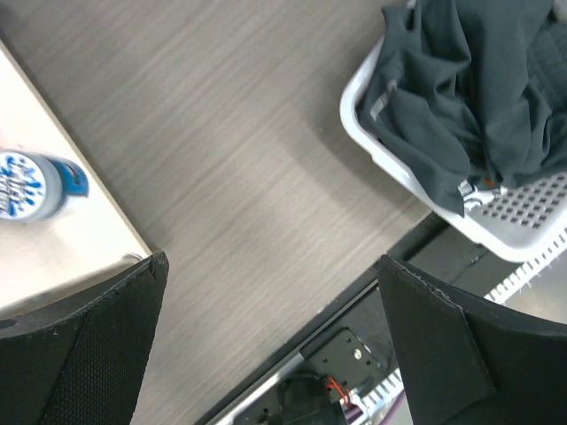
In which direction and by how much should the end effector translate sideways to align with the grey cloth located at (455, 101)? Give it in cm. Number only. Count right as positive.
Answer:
16.2
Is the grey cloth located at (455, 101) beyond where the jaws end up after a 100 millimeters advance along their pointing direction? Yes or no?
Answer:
yes
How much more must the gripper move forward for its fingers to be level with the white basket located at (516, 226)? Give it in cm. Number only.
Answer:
15.1
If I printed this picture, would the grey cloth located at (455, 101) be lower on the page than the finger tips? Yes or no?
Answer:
no
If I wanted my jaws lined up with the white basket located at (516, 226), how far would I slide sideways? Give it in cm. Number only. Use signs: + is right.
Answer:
26.3
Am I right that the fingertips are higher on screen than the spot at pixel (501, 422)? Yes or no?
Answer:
yes
